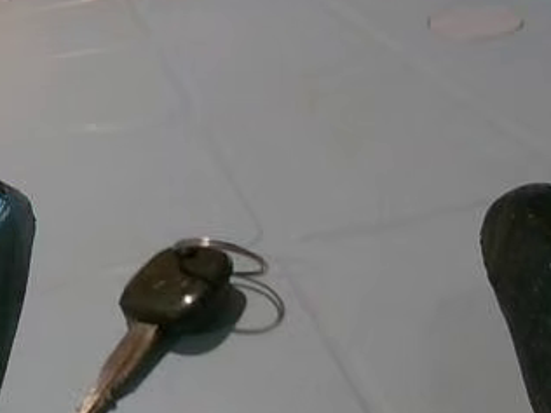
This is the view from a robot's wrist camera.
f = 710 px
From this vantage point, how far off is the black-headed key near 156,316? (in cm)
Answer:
Roughly 21.7cm.
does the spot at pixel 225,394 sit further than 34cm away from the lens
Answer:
No.
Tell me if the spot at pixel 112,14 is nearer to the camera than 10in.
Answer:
No.
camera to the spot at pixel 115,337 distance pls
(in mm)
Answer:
Roughly 219mm.
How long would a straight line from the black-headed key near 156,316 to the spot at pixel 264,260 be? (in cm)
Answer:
Roughly 4.4cm.
